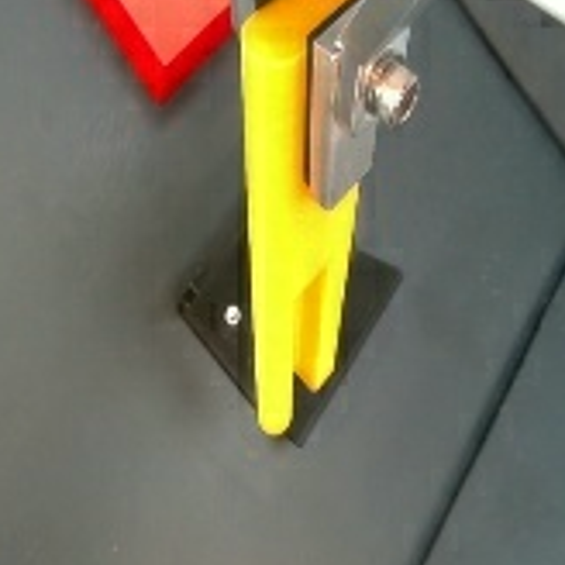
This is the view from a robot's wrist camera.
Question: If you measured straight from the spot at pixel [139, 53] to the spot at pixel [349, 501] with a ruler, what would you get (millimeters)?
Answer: 279

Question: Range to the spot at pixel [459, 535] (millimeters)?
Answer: 396

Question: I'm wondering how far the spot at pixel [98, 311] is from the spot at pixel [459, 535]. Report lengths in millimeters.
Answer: 283

